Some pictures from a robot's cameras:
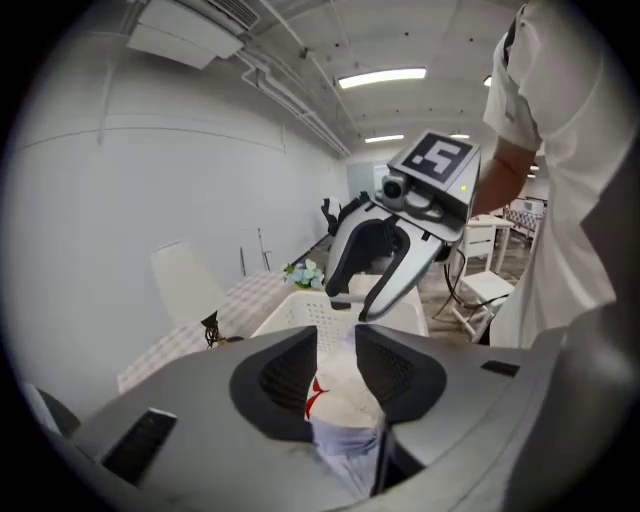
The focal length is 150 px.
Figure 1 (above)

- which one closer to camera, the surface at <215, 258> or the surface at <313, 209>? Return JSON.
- {"estimate": "surface at <215, 258>"}
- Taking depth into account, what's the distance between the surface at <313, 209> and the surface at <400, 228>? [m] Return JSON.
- {"estimate_m": 3.31}
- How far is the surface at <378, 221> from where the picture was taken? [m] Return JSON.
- {"estimate_m": 0.15}
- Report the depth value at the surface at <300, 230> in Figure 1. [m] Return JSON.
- {"estimate_m": 2.84}
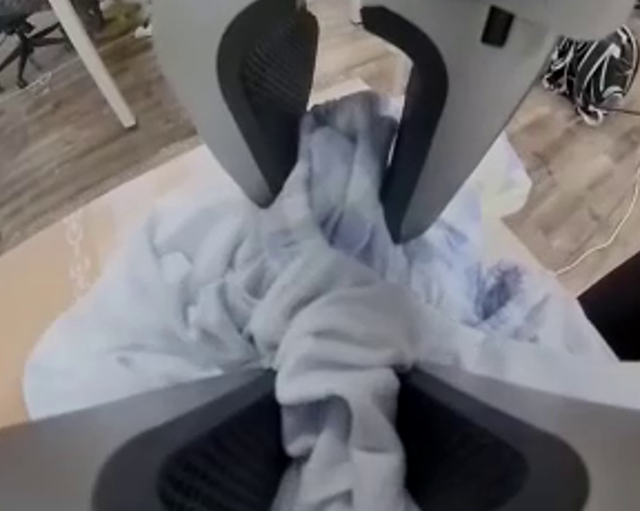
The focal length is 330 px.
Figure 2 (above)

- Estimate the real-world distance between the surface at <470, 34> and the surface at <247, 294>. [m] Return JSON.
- {"estimate_m": 0.09}
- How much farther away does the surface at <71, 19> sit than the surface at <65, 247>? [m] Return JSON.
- {"estimate_m": 0.49}
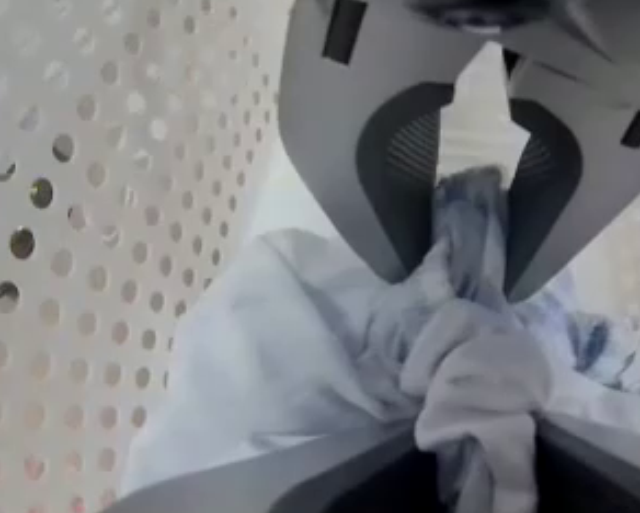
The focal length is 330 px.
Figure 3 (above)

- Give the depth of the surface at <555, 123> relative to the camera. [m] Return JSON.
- {"estimate_m": 0.05}
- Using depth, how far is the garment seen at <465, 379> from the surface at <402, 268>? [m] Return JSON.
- {"estimate_m": 0.04}
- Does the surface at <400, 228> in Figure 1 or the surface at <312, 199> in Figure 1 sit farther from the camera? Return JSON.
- {"estimate": "surface at <312, 199> in Figure 1"}
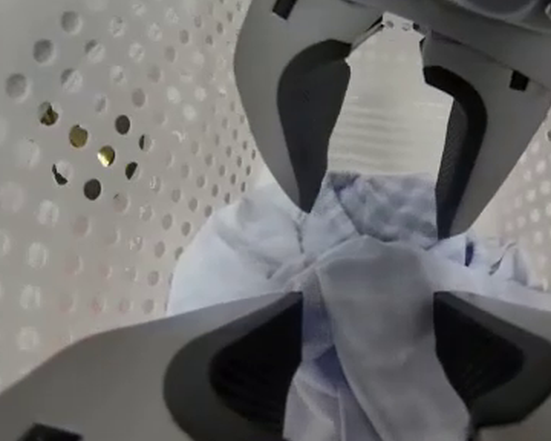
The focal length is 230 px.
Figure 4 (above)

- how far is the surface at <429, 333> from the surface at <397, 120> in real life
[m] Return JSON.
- {"estimate_m": 0.21}
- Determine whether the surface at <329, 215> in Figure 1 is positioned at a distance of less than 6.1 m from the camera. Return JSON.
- {"estimate": true}
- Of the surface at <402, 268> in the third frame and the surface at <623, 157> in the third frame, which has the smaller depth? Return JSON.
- {"estimate": "surface at <623, 157> in the third frame"}
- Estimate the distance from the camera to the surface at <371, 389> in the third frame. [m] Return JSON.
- {"estimate_m": 0.12}
